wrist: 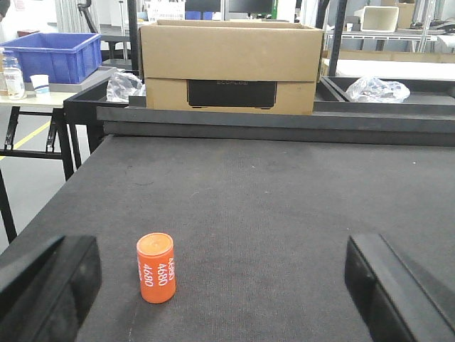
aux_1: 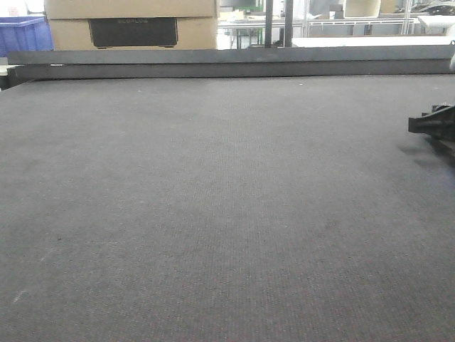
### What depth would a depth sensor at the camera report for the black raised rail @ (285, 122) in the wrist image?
~95.6 centimetres.

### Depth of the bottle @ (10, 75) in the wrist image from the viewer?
~136.5 centimetres.

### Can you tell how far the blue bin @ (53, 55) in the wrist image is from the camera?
~149.6 centimetres.

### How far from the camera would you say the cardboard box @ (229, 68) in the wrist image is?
~92.1 centimetres.

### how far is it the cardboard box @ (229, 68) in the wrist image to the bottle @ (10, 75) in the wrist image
~94.6 centimetres.

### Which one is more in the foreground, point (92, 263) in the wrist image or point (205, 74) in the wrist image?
Point (92, 263) in the wrist image.

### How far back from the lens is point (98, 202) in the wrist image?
~68.5 centimetres.

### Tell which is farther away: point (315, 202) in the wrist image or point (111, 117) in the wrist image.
Point (111, 117) in the wrist image.

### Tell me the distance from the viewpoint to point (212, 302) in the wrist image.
~46.6 centimetres.

